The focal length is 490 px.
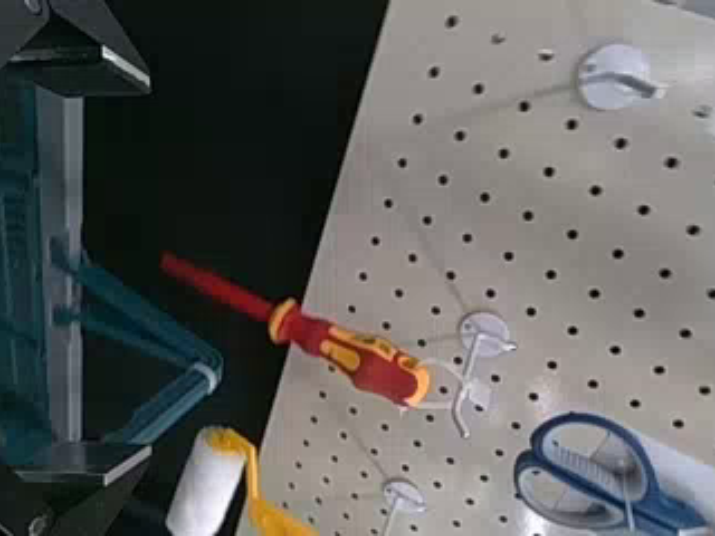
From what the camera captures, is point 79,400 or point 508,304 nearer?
point 508,304

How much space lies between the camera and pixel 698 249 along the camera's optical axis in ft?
0.869

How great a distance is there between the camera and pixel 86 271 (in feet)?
0.969

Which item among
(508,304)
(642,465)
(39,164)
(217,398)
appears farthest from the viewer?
(217,398)

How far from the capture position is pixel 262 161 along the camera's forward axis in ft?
1.223

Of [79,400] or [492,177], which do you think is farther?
[79,400]

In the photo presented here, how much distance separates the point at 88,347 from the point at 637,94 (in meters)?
0.539

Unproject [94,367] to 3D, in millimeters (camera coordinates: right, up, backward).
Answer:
(-280, -107, -532)

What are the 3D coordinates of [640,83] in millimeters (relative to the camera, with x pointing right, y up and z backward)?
(147, 96, -244)

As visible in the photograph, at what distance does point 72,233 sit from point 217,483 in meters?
0.210

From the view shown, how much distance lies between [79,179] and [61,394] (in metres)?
0.162

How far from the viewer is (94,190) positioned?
0.445 metres

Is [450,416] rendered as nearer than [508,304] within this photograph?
No

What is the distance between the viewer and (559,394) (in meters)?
0.324

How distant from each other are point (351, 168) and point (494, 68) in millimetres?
110

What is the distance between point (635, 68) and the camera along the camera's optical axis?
24.8 cm

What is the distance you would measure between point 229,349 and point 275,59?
25.6 centimetres

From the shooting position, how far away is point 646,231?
10.71 inches

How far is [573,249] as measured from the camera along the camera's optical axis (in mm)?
291

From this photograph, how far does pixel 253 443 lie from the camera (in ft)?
1.550

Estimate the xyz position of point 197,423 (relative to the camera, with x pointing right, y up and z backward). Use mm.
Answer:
(-163, -160, -504)

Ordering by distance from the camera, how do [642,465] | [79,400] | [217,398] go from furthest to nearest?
[217,398]
[79,400]
[642,465]

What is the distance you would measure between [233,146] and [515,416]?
0.291 m
